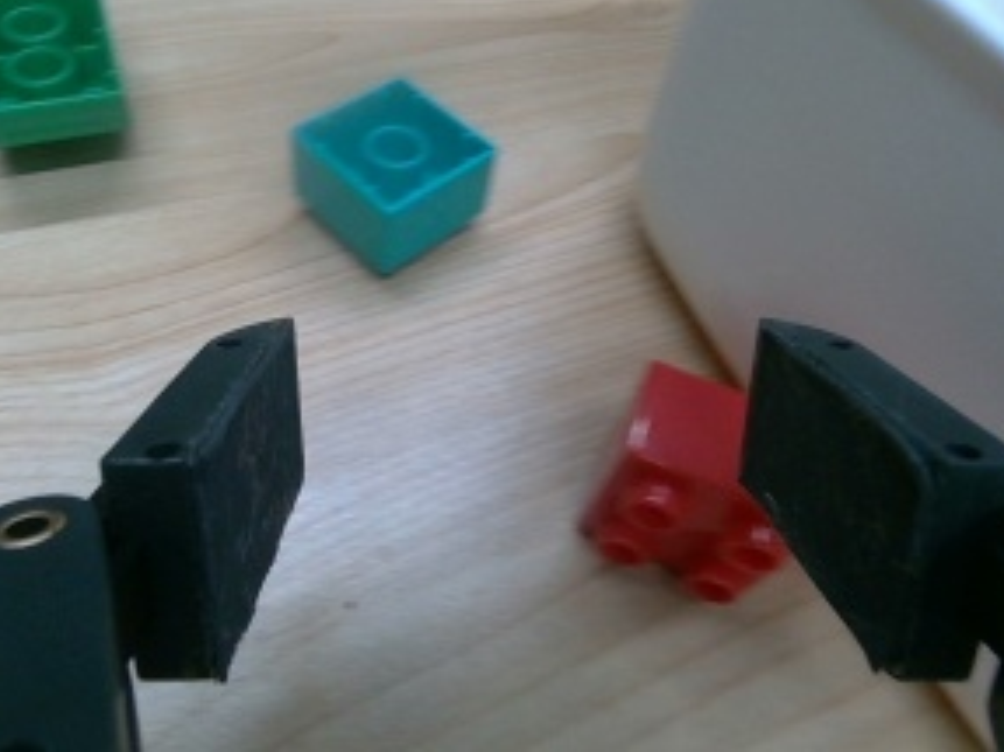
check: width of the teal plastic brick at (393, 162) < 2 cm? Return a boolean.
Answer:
false
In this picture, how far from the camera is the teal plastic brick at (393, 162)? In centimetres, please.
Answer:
16.7 cm
